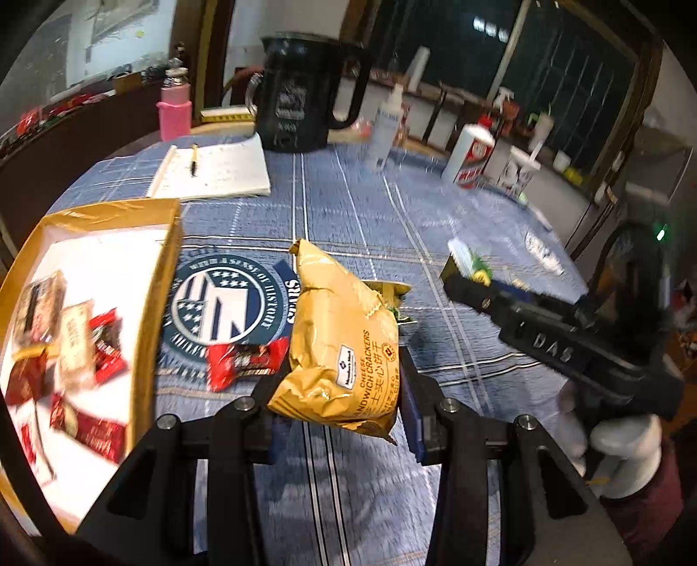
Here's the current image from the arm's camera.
For this image, determine the depth of the spot at (218,290). Answer in centimetres. Leave out the unit.

22.4

The spot at (248,250) closer than the spot at (343,341)? Return a boolean.

false

How far into the scene is the spot at (353,78), counting from the camera? Answer in centimetres. Leave out the unit.

119.4

the spot at (429,233) further from lens than the spot at (139,410)
Return a boolean.

true

What depth does the camera see the spot at (458,120) at? Answer in centimetres. Leave out the unit.

114.5

